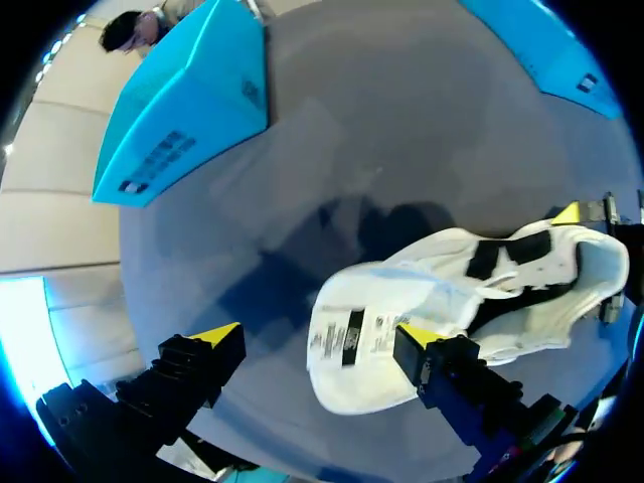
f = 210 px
- foreground pick, pixel <383, 84> vs the shoe at <483, 273>: the shoe at <483, 273>
- pixel <236, 215>/pixel <370, 94> closer to camera: pixel <370, 94>
- pixel <320, 425> camera depth: 22.8 cm
- dist the shoe at <483, 273> to pixel <320, 425>: 28.9 cm
- farther from lens, pixel <224, 162> or pixel <354, 115>: pixel <224, 162>
